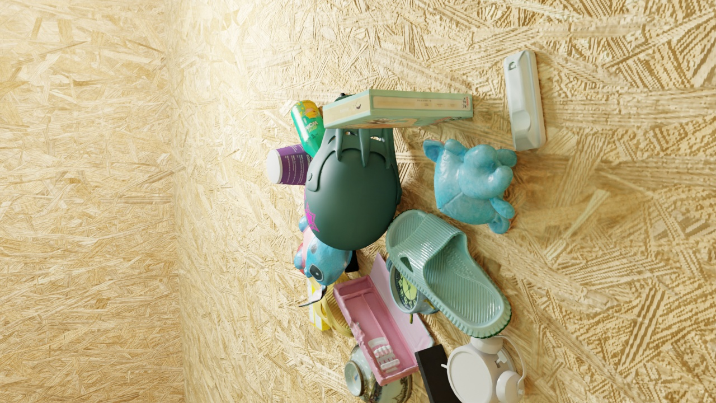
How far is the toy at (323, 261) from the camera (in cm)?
114.1
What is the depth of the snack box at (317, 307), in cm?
134.3
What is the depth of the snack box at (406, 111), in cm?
81.1
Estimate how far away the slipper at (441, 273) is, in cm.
82.7
